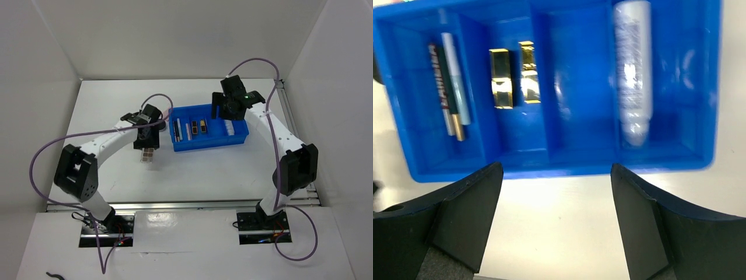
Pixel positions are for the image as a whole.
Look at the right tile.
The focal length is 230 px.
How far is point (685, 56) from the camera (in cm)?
25.4
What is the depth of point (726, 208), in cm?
31.8
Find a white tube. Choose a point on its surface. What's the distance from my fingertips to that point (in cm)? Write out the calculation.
Where the fingertips would meet: at (555, 167), depth ~ 14.9 cm
White tube: at (633, 70), depth ~ 24.8 cm
Ahead = object depth - fingertip depth = 24.8 - 14.9 = 9.9 cm
Right of the fingertips ~ 8.0 cm
Down from the fingertips ~ -9.3 cm
Distance = sqrt(ahead**2 + right**2 + down**2) = sqrt(9.9**2 + 8.0**2 + (-9.3)**2) = 15.8 cm
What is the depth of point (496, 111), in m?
0.320
